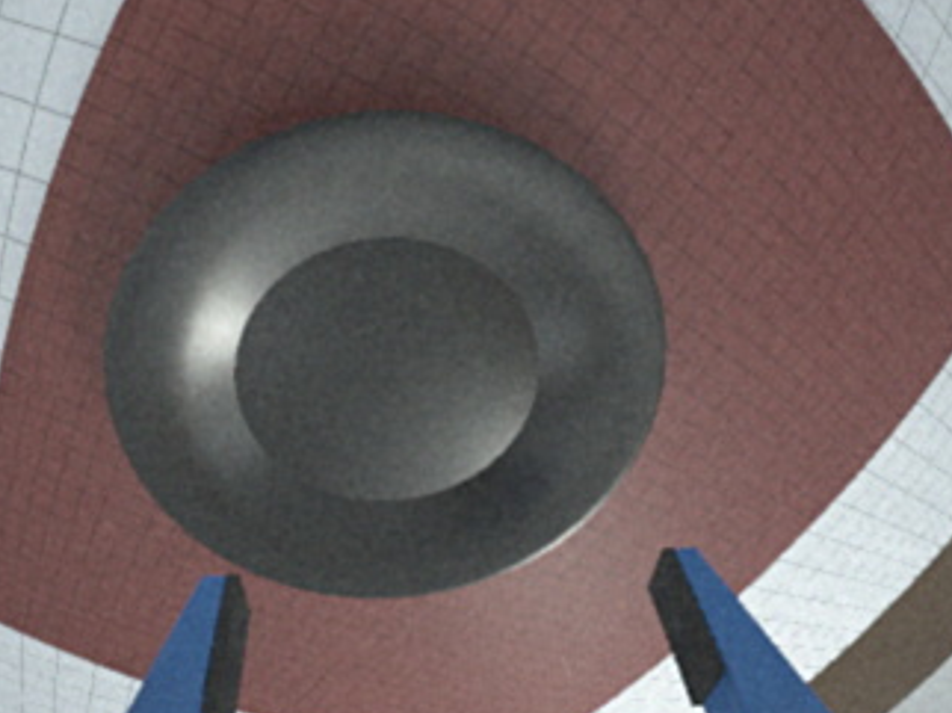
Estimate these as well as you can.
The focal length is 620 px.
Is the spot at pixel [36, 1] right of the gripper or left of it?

left

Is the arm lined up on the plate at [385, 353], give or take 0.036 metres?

Yes.

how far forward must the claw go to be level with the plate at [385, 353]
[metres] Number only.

0.095

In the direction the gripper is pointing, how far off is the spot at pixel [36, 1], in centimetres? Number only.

10.1

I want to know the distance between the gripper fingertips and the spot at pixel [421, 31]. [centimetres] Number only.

12.9

